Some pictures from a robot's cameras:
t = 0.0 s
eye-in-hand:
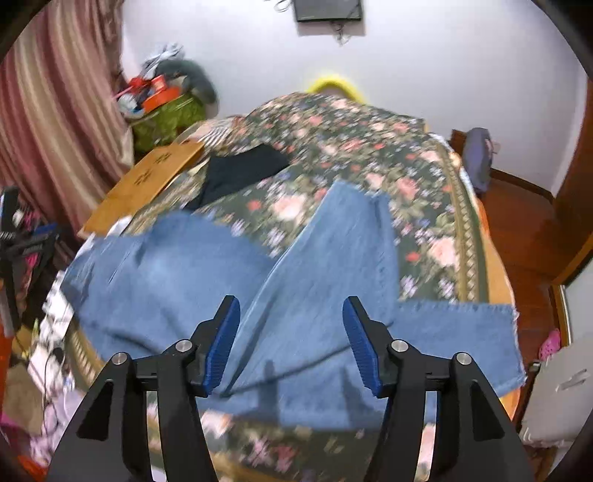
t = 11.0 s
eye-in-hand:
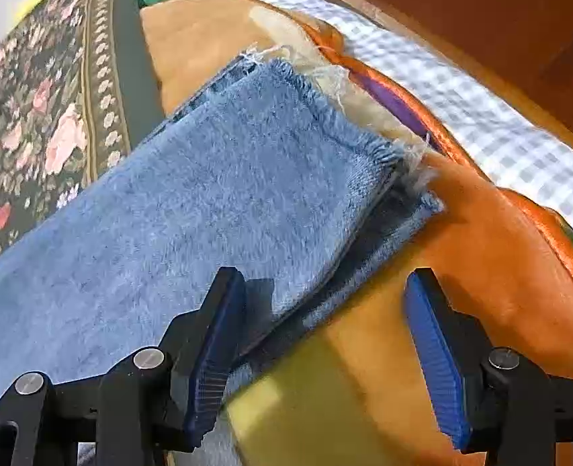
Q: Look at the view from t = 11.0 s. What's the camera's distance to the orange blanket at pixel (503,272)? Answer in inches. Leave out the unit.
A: 5.1
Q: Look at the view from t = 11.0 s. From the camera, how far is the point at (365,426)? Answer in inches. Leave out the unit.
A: 4.6
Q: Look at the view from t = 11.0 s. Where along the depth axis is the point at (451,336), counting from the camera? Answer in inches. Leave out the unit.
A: 3.4
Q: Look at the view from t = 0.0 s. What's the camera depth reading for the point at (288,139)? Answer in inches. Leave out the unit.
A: 24.3
